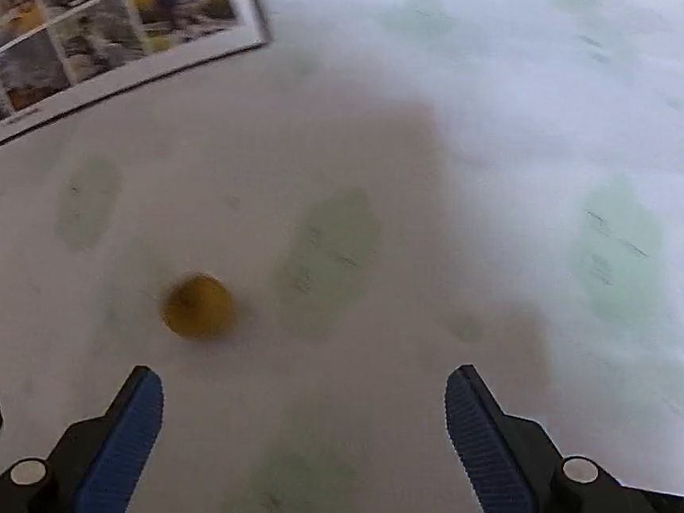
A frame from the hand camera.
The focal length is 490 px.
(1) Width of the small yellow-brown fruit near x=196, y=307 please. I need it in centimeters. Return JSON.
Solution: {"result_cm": 3.0}
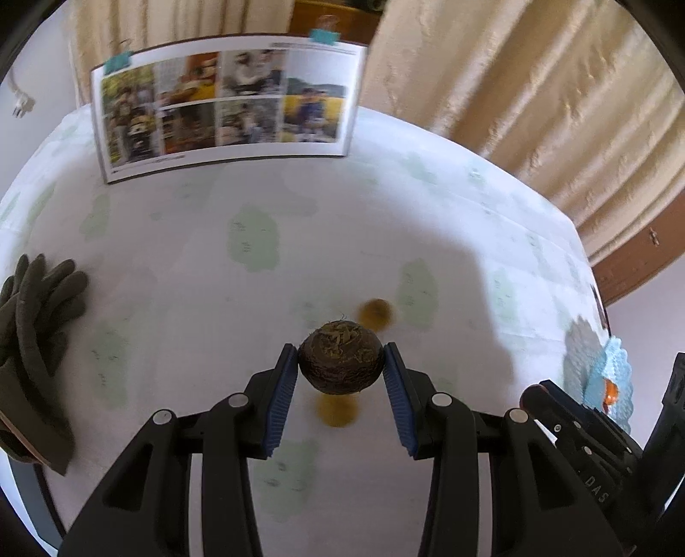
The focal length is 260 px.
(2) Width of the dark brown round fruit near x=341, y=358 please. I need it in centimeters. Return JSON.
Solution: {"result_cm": 3.6}
